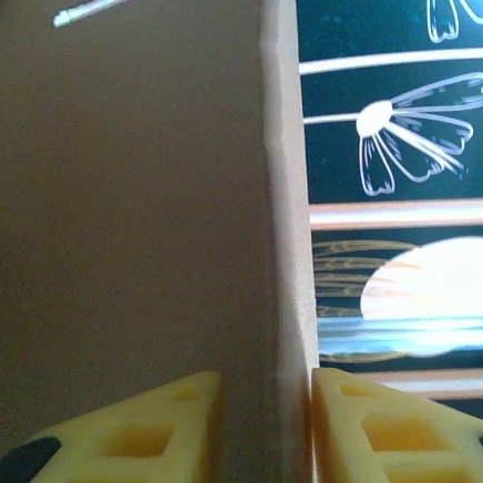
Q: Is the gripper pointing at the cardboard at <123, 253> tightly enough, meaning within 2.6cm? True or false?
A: false
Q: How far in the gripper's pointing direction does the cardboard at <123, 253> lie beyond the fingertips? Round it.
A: 7cm
